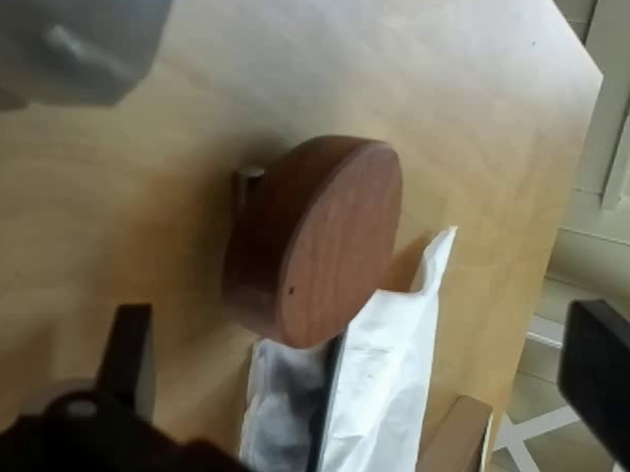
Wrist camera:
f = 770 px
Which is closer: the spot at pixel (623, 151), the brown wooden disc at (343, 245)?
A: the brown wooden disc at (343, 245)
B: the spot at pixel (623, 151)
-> A: the brown wooden disc at (343, 245)
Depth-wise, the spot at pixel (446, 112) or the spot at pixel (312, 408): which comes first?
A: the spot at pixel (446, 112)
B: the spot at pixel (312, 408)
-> B: the spot at pixel (312, 408)
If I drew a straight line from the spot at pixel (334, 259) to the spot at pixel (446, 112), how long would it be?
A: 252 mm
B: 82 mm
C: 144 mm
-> C: 144 mm
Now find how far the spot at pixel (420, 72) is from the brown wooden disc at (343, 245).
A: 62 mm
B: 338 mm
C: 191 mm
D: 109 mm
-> D: 109 mm
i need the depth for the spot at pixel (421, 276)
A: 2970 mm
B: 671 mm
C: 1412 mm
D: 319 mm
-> D: 319 mm
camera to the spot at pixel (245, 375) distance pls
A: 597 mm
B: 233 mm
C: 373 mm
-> B: 233 mm
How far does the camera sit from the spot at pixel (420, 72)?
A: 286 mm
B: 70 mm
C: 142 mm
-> A: 286 mm
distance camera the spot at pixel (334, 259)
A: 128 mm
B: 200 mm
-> B: 200 mm
